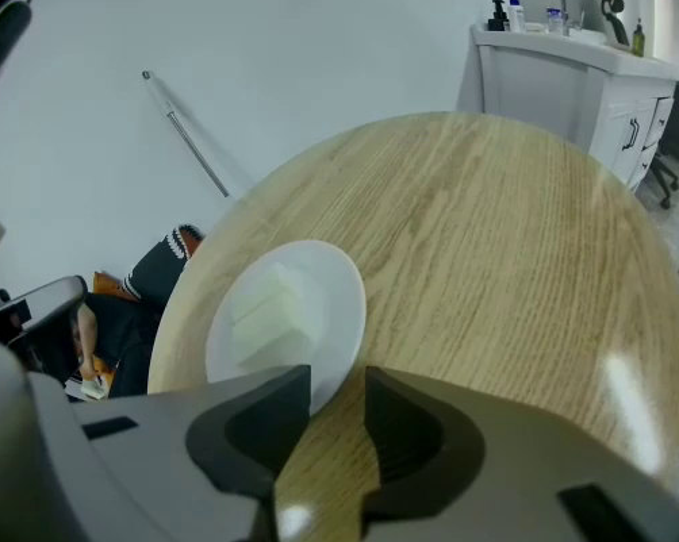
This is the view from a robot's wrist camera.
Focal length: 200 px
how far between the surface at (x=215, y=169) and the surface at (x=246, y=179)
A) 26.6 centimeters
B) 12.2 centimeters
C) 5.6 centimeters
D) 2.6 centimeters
B)
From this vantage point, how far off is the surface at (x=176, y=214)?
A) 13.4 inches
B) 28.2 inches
B)
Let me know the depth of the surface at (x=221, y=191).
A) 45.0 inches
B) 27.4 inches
B)
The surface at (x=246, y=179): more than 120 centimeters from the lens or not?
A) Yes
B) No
B)
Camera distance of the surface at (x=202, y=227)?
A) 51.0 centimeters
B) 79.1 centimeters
B)
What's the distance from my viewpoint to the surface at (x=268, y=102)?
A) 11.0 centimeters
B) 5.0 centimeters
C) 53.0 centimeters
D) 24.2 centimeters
C)
